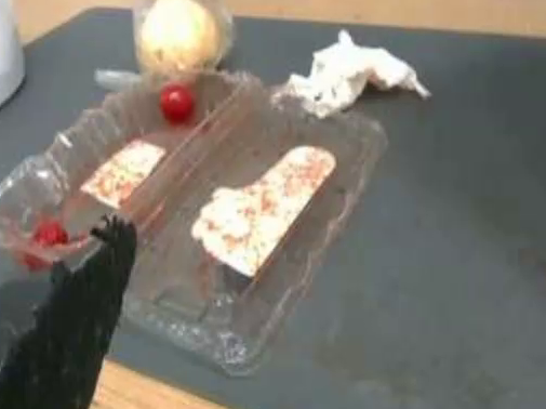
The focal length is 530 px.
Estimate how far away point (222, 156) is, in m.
0.40
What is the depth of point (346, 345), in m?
0.28
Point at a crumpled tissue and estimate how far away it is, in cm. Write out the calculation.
Location: (350, 76)
Edge pixels: (286, 82), (402, 60)
Apparent size = √((402 - 286)² + (82 - 60)²) = 118 px
Physical size ≈ 10.4 cm
Distance from the camera = focal length · physical size / apparent size = 530 · 10.4 / 118 = 46.7 cm
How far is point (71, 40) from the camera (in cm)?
62.8
